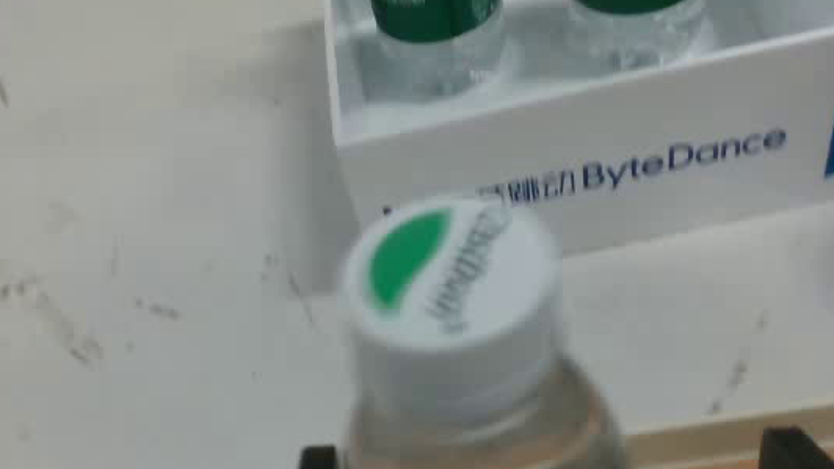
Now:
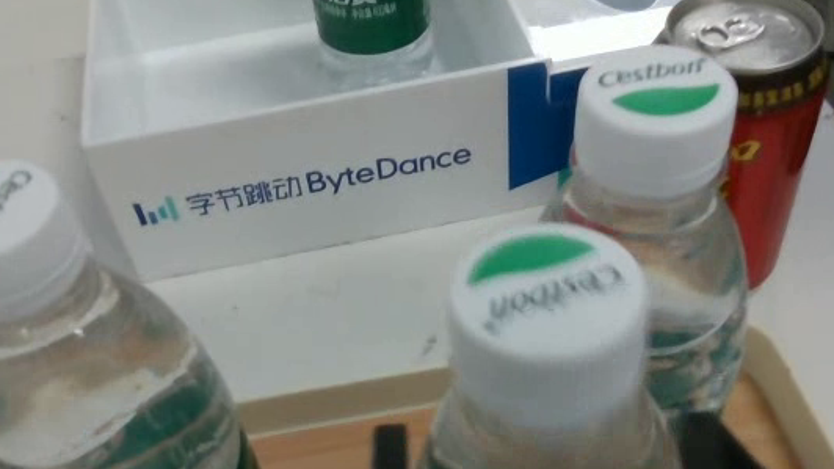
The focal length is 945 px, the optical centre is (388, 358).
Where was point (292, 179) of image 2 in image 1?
[565, 173]
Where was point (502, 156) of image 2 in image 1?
[824, 136]
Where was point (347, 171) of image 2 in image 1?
[631, 162]
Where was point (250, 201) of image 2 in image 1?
[513, 200]
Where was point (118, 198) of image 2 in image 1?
[368, 202]
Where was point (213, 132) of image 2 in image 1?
[484, 124]
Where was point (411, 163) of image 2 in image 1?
[711, 150]
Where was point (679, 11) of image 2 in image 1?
out of view
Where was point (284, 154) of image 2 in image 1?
[561, 145]
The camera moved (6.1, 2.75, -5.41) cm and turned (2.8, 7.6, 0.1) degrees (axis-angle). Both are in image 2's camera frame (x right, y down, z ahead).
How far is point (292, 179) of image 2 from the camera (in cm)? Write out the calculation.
In image 1: (565, 173)
Lens distortion: small
Without the rotation = (565, 173) rotated by (-2.8, -7.6, -0.1) degrees = (436, 223)
Disparity in x = 436 - 292 = 144 px
Pixels from centre = 436 - 388 = 48 px
Depth = (focal length · move right - pixels from centre · move ahead) / disparity = (945 · 6.1 - 48 · (-5.41)) / 144 = (5764.5 - (-259.68)) / 144 = 6024.18 / 144 = 41.8 cm
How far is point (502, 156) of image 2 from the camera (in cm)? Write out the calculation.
In image 1: (824, 136)
Lens distortion: small
Without the rotation = (824, 136) rotated by (-2.8, -7.6, -0.1) degrees = (676, 193)
Disparity in x = 676 - 502 = 174 px
Pixels from centre = 676 - 388 = 288 px
Depth = (focal length · move right - pixels from centre · move ahead) / disparity = (945 · 6.1 - 288 · (-5.41)) / 174 = (5764.5 - (-1558.08)) / 174 = 7322.58 / 174 = 42.1 cm
